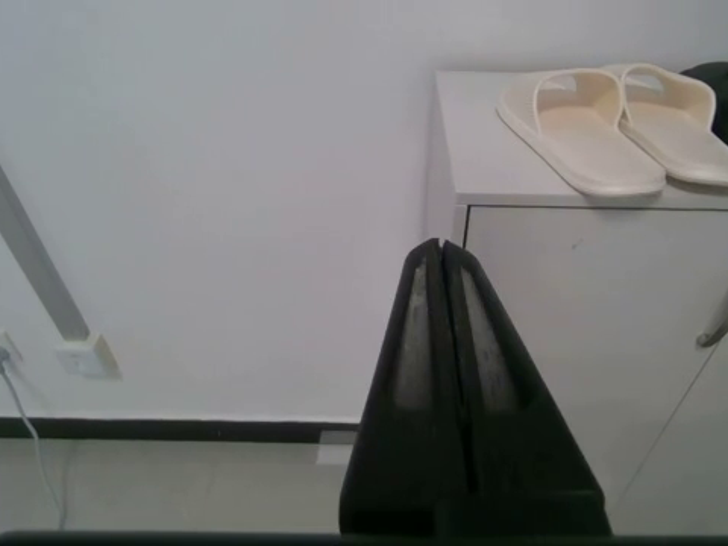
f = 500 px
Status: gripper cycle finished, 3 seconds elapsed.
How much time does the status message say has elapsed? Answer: The status message says 3 seconds have elapsed.
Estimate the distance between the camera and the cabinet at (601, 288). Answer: Measured from the camera, the cabinet at (601, 288) is 33.9 cm away.
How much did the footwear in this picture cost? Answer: I can't tell the price from a photo.
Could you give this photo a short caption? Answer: Pale slippers on a white cabinet
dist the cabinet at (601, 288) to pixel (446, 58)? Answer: In the real scene, the cabinet at (601, 288) and pixel (446, 58) are separated by 28.6 cm, point to point.
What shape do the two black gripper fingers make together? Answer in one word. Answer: Triangle
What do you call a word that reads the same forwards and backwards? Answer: A palindrome
